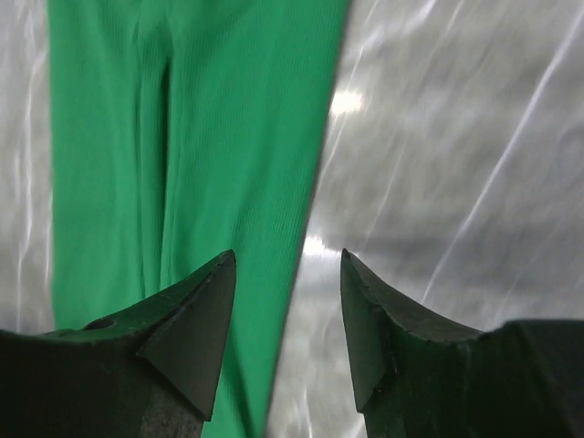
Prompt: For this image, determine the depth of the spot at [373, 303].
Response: about 9.1cm

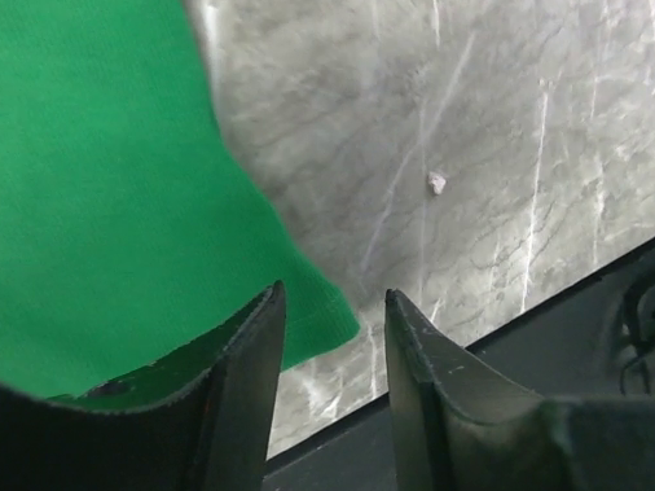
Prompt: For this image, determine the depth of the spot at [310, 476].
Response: about 20.6cm

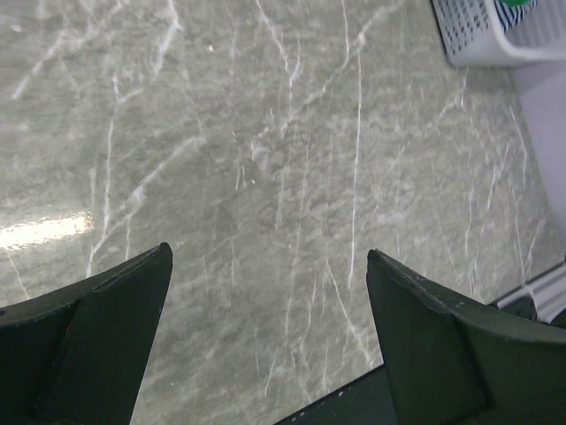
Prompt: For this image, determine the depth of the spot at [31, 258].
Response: about 28.8cm

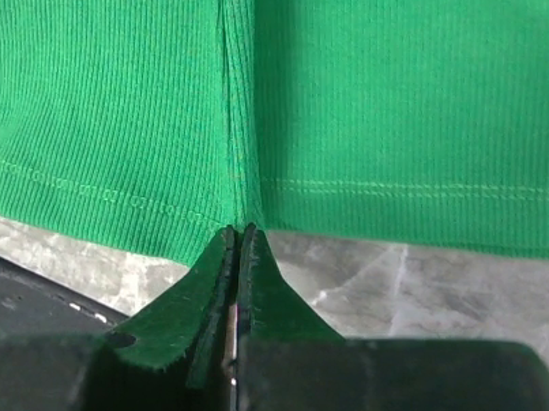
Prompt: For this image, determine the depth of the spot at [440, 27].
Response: about 12.9cm

